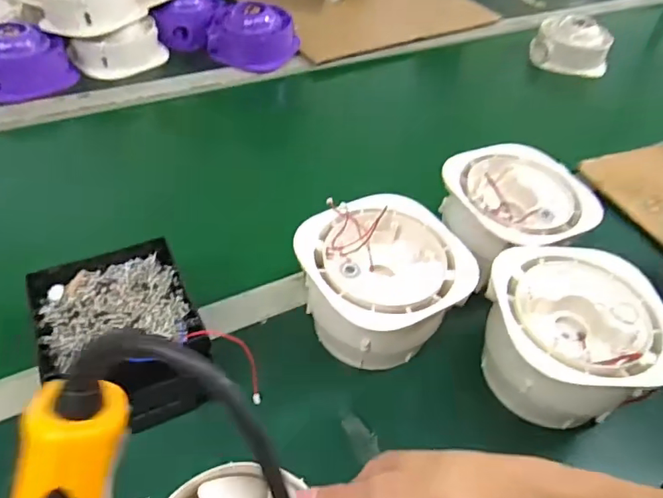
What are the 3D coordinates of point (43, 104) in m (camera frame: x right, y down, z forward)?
(-0.399, -0.200, 0.718)

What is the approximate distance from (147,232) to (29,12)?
0.436 metres

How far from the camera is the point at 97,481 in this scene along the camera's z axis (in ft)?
0.576

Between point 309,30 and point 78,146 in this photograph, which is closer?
point 78,146

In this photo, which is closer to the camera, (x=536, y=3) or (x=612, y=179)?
(x=612, y=179)

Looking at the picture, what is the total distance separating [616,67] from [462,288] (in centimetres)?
128.0

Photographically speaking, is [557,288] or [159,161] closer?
[557,288]

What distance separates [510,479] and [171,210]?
96.9 centimetres

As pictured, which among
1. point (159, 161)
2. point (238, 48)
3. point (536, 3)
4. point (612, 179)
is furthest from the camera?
point (536, 3)

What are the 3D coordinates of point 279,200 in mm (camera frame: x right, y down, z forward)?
(-116, -109, 1157)

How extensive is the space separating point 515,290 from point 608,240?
0.263 m

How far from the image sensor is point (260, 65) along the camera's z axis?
85.5cm

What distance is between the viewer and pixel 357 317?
1.358 feet

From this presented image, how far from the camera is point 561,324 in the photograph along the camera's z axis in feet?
1.477

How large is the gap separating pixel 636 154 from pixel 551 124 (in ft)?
1.085

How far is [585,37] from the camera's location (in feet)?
3.211

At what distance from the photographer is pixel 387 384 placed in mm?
537

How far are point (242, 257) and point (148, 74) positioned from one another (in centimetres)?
44.8

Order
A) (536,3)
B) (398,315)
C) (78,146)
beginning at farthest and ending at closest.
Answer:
(536,3), (78,146), (398,315)

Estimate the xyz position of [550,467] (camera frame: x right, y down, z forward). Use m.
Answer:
(0.104, 0.103, 0.245)

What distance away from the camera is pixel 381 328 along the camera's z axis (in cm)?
41.3

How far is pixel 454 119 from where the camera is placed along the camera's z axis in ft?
3.388

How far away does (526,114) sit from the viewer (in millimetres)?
1005
